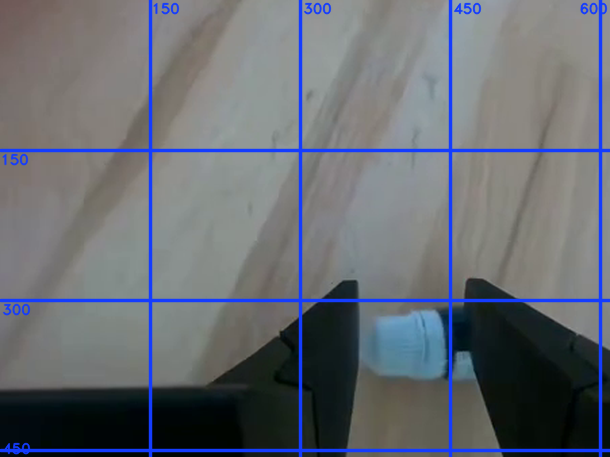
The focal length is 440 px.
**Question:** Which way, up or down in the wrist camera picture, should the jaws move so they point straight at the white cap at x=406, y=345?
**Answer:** down

